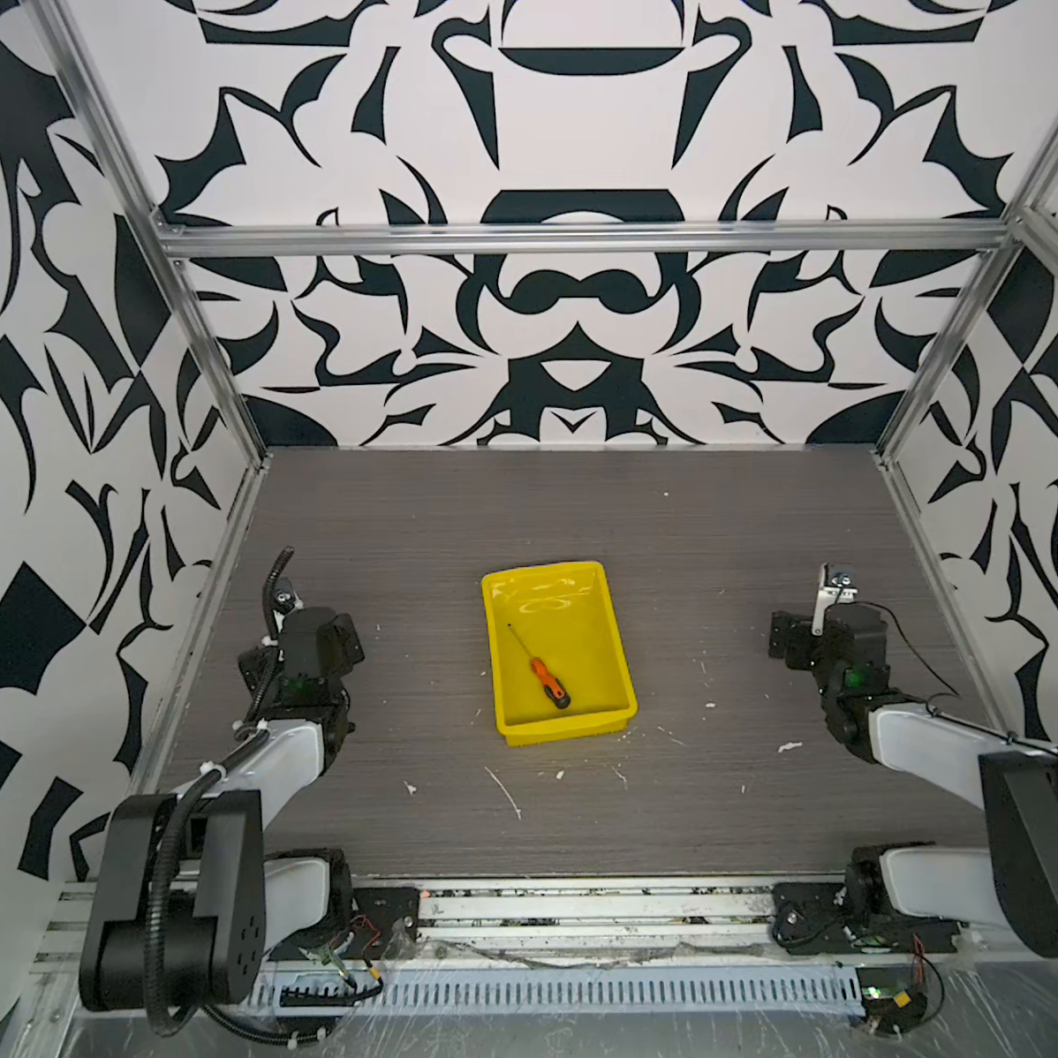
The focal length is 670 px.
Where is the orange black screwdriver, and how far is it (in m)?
(553, 691), 0.910 m
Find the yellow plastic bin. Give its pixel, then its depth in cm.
(562, 668), 94.6 cm
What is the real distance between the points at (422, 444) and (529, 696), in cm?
56.0
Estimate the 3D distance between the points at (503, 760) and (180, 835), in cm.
46.5
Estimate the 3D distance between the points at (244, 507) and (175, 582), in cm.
22.4
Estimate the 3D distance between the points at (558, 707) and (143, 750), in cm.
58.2
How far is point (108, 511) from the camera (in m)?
0.873
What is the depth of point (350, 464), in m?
1.276
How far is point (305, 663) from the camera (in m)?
0.697
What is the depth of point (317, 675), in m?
0.699
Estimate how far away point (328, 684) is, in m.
0.703
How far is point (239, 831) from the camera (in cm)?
44.5
